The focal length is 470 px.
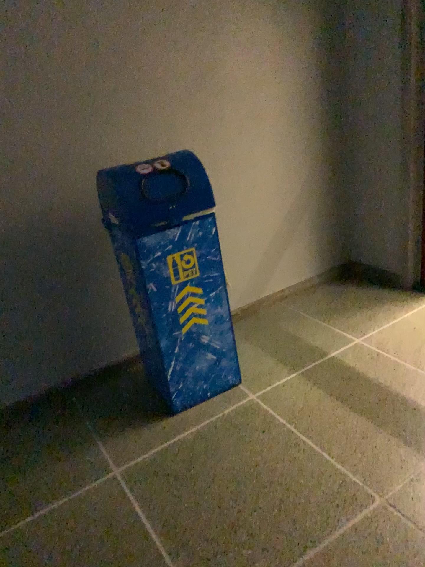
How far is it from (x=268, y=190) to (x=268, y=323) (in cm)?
77

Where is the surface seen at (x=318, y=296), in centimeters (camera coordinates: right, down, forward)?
(68, 12, 298)

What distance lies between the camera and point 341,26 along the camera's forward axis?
8.59 feet

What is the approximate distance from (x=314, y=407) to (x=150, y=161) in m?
1.24

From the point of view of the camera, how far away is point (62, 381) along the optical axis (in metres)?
2.40

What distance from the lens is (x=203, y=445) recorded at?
6.35 feet

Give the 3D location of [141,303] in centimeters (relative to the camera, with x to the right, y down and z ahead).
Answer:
(-28, 11, 192)

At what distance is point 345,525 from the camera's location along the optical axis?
1504 mm

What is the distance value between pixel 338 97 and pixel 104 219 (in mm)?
1691

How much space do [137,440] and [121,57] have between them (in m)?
1.68

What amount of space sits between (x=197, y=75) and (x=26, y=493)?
2.00 m

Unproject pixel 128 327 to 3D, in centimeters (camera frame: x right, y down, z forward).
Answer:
(-45, 27, 253)

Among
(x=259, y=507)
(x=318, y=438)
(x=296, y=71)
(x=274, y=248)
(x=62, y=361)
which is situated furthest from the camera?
(x=274, y=248)

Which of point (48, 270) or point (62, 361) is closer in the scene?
point (48, 270)

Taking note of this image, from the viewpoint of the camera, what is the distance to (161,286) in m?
1.90

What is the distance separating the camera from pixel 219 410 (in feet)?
6.96

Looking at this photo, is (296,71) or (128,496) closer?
(128,496)

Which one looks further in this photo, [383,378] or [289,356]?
[289,356]

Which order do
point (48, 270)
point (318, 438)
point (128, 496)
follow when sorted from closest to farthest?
point (128, 496) < point (318, 438) < point (48, 270)

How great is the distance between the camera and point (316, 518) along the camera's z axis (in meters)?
1.54

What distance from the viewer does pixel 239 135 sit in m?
2.53

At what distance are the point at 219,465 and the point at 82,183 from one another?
1.37 m

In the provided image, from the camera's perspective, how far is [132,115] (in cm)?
220
